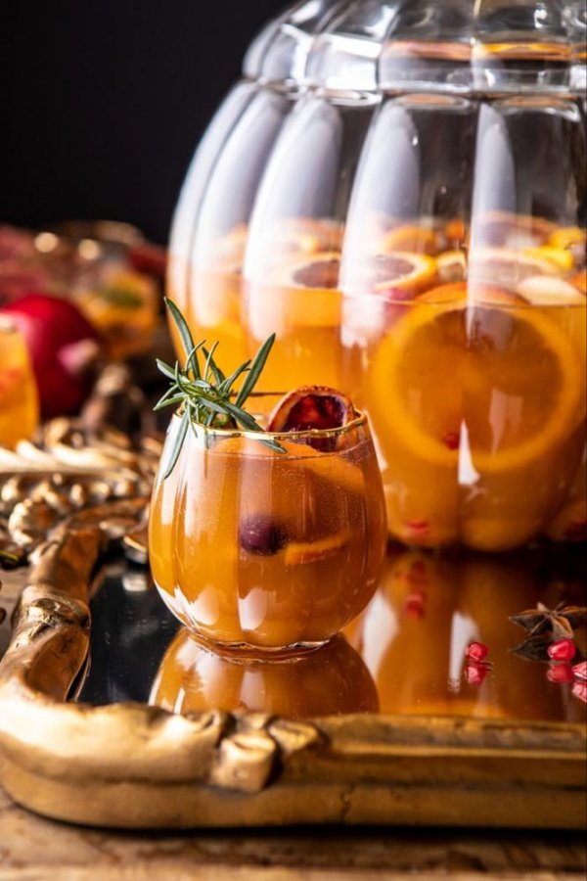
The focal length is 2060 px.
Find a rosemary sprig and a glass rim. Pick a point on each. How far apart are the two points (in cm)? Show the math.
Rosemary sprig: pixel (208, 390), depth ≈ 78.7 cm
Glass rim: pixel (279, 436), depth ≈ 76.7 cm
Gap across the image ≈ 3.2 cm
Depth gap = 78.7 - 76.7 = 2.0 cm
Total distance = √(gap across the image² + depth gap²) = √(3.2² + 2.0²) = 3.8 cm
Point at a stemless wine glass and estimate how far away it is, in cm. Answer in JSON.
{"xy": [268, 533], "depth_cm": 76.6}
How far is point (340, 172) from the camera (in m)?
0.941
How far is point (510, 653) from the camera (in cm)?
81.3
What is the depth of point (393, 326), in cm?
88.5
